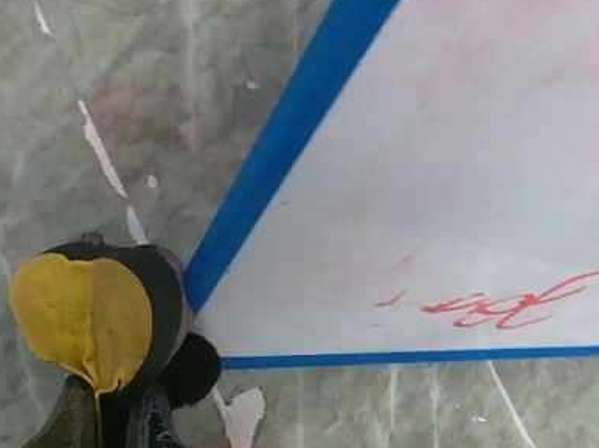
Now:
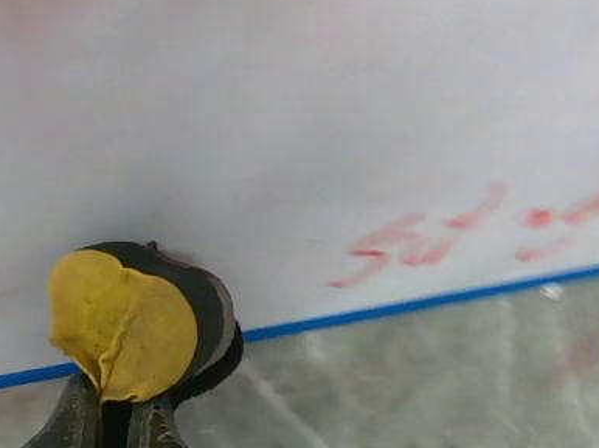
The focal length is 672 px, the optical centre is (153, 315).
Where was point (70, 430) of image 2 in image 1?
on the gripper
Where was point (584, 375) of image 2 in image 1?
out of view
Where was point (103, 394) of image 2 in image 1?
on the gripper
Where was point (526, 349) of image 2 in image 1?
out of view
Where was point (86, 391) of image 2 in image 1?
on the gripper
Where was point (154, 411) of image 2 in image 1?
on the gripper
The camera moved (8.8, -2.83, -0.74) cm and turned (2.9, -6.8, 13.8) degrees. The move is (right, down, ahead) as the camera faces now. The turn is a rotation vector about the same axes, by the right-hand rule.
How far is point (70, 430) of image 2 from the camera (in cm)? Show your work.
In image 1: it moves with the camera, so can't triangulate
Depth ≈ 10.9 cm
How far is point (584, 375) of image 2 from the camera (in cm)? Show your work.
In image 1: out of view, so can't triangulate
Depth ≈ 20.8 cm
